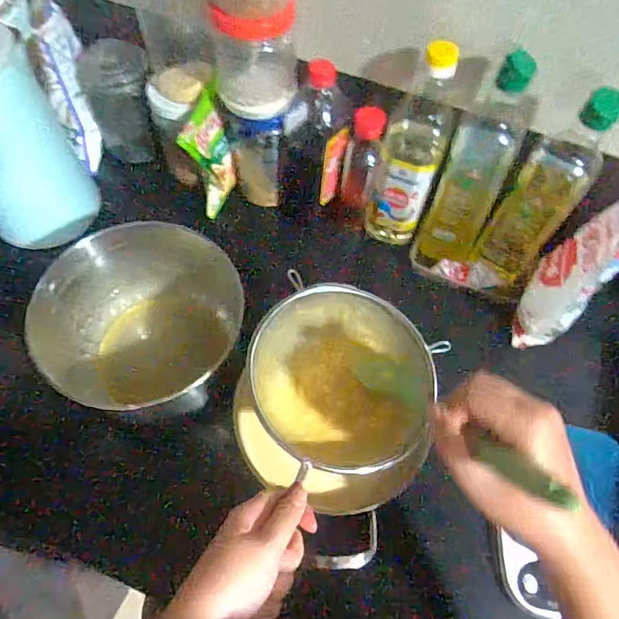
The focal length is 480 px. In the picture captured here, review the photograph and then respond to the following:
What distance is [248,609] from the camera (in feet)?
1.01

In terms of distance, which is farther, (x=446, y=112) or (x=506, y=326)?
(x=506, y=326)

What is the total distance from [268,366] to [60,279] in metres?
0.27

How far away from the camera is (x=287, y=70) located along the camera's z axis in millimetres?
575

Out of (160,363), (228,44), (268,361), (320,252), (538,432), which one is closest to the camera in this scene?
(538,432)

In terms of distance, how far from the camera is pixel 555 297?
58.6cm

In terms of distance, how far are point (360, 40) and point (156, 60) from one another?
0.848 feet

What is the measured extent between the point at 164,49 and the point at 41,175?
0.748 feet

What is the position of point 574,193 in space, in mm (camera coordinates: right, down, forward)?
(307, -135, 559)

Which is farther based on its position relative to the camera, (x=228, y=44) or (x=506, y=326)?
(x=506, y=326)

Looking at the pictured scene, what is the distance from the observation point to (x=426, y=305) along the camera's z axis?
2.288 ft

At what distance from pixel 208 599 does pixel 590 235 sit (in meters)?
0.55

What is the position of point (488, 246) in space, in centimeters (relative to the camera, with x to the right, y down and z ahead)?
(24.0, -8.5, 64.6)

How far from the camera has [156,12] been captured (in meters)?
0.56

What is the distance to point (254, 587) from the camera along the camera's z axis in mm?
317

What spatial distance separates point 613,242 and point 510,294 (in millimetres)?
139

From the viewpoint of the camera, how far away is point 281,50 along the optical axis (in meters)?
0.56

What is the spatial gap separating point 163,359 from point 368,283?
323mm

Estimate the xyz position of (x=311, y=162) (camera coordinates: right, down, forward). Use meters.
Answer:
(0.004, -0.218, 0.711)

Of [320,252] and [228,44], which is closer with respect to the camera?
[228,44]

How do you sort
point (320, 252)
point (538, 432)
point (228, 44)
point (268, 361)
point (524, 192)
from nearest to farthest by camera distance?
point (538, 432)
point (268, 361)
point (228, 44)
point (524, 192)
point (320, 252)

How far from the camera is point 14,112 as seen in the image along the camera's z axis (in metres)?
0.57

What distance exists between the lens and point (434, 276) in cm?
68.9
